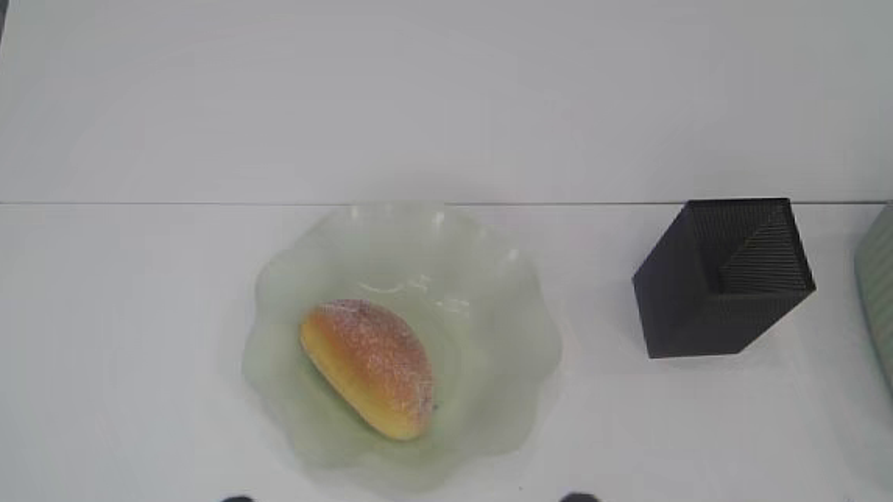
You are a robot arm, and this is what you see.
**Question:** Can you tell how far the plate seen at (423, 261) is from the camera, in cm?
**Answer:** Around 59 centimeters.

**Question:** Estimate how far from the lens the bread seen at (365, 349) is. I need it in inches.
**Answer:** Around 20 inches.

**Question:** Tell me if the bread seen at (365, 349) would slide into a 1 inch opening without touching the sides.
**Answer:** No.

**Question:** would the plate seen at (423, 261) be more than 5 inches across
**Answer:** Yes.

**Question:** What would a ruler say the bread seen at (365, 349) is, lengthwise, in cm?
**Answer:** Around 11 centimeters.

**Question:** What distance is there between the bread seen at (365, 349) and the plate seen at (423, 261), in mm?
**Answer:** Around 112 millimeters.

